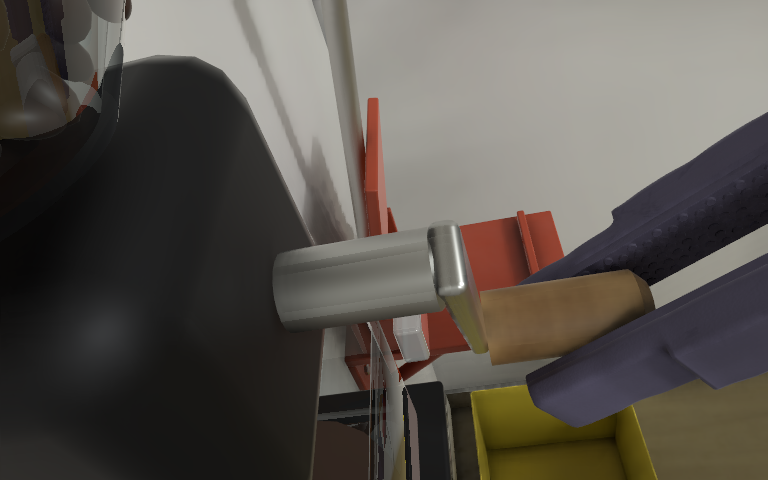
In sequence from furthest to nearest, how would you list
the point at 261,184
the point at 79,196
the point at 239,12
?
the point at 239,12, the point at 261,184, the point at 79,196

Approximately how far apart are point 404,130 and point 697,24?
1.284 feet

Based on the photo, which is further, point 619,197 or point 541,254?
point 619,197

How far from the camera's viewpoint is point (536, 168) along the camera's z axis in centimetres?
87.5

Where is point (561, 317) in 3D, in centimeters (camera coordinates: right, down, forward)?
(5.3, 2.3, 17.1)

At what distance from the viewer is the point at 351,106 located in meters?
0.443

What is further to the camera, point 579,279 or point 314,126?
point 314,126

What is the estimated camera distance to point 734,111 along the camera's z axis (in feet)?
2.640

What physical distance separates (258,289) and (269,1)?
0.481m

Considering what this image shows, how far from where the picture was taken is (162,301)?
0.075 meters

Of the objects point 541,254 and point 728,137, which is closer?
point 728,137

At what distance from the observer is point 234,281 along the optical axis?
3.71 inches

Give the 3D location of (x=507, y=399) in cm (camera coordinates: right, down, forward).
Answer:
(24.0, 31.0, 112.2)

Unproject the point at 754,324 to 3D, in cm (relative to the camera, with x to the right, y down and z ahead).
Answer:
(8.8, 2.0, 13.8)

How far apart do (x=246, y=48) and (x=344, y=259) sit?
38.2 centimetres

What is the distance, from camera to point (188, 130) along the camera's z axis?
0.096m

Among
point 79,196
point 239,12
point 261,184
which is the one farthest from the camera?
point 239,12

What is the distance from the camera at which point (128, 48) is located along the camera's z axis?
279 millimetres

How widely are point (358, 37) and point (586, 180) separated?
416 mm

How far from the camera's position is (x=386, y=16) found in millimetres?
707

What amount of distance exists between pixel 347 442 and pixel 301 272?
0.451 ft

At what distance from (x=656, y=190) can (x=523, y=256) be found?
1.406ft

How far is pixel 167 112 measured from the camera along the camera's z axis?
9.6cm
